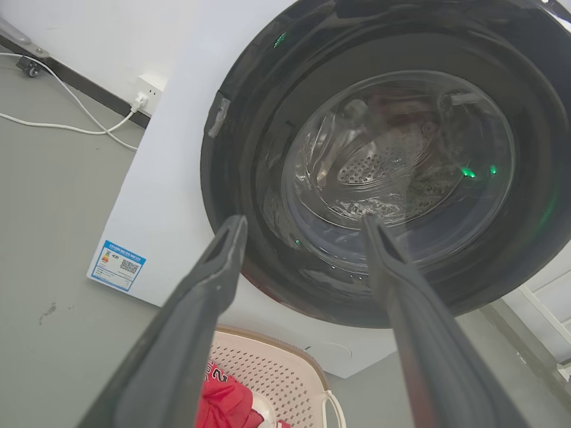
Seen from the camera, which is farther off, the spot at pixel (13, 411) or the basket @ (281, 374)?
the basket @ (281, 374)
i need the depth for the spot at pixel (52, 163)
roughly 738 mm
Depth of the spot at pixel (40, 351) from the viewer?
roughly 477 mm
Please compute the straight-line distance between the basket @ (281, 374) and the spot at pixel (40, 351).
roughly 397 mm
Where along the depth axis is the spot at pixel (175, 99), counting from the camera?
roughly 347 mm
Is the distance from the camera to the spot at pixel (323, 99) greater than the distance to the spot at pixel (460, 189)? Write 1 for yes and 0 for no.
0
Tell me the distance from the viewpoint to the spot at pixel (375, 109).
roughly 368 mm
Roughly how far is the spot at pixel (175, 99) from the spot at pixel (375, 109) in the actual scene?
roughly 247 mm
